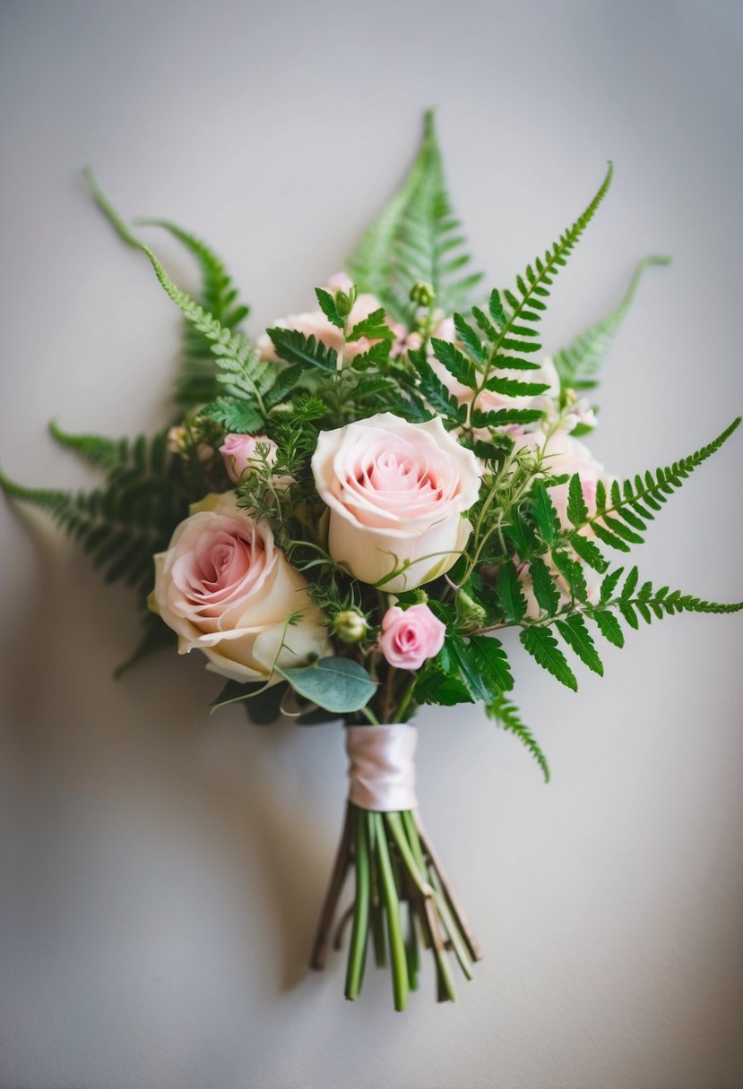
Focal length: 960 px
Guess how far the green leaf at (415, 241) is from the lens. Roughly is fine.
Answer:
approx. 0.44 metres
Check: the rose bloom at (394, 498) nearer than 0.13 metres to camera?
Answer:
no
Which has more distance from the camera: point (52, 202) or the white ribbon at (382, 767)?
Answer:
point (52, 202)
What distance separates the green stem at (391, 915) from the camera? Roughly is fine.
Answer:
approx. 0.38 metres
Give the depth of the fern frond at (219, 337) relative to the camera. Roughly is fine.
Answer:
approx. 0.36 metres
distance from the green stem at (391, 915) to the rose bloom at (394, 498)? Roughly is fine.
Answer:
approx. 0.17 metres
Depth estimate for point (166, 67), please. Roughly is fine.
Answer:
approx. 0.47 metres
